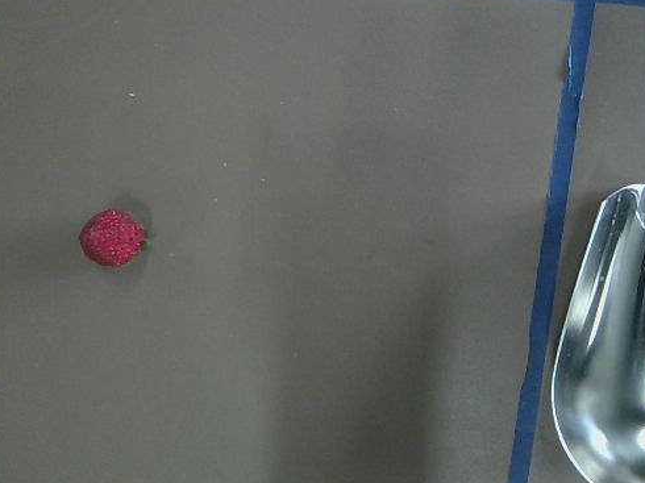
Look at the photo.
Q1. To approach the strawberry at (112,238), should a gripper at the image's centre head right or left in the picture?
A1. Left.

Q2. To move the strawberry at (112,238) toward the frame edge it is already nearest, should the wrist yaw right or left?
A2. Right.

